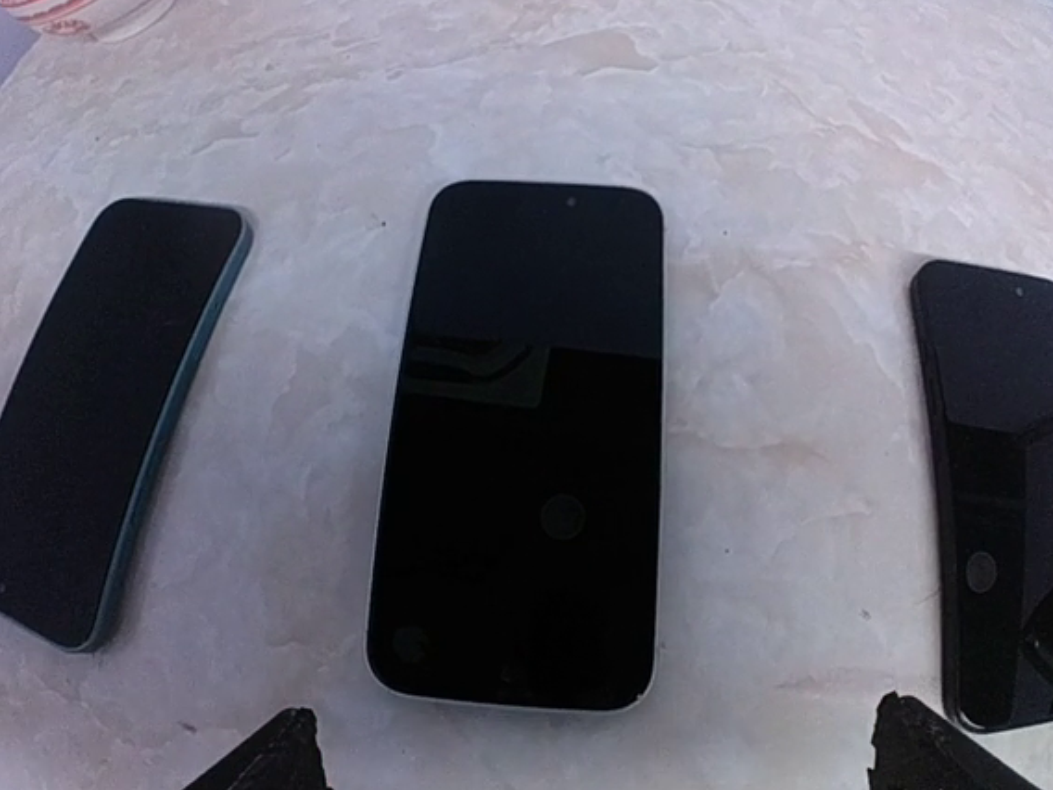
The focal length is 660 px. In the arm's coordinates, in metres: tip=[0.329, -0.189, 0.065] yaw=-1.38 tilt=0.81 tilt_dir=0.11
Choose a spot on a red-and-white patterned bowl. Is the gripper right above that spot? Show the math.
Red-and-white patterned bowl: at (108, 10)
Going straight down, the gripper lands at: (579, 717)
Offset right in the image ≈ -0.208 m
Offset up in the image ≈ 0.260 m
Image right, in the arm's axes = (cos(yaw), sin(yaw)) = (cos(-1.38), sin(-1.38)) = (0.190, -0.982)
Image up, in the arm's axes = (-sin(yaw), cos(yaw)) = (0.982, 0.190)
Move = offset right · image right + offset up · image up = -0.208 · (0.190, -0.982) + 0.260 · (0.982, 0.190) = (0.216, 0.254) m
Goal = tip + move = (0.329, -0.189) + (0.216, 0.254) = (0.545, 0.065) m
Distance to move = √(0.216² + 0.254²) = 0.333 m
Lined up (within 0.02 m)? 0.333 ≥ 0.02, so no
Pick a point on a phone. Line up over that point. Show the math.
Phone: at (516, 590)
Going straight down, the gripper lands at: (579, 717)
Offset right in the image ≈ -0.015 m
Offset up in the image ≈ 0.030 m
Image right, in the arm's axes = (cos(yaw), sin(yaw)) = (cos(-1.38), sin(-1.38)) = (0.190, -0.982)
Image up, in the arm's axes = (-sin(yaw), cos(yaw)) = (0.982, 0.190)
Move = offset right · image right + offset up · image up = -0.015 · (0.190, -0.982) + 0.030 · (0.982, 0.190) = (0.027, 0.020) m
Goal = tip + move = (0.329, -0.189) + (0.027, 0.020) = (0.356, -0.169) m
Distance to move = √(0.027² + 0.020²) = 0.034 m
Lined up to begin with (within 0.02 m)? 0.034 ≥ 0.02, so no
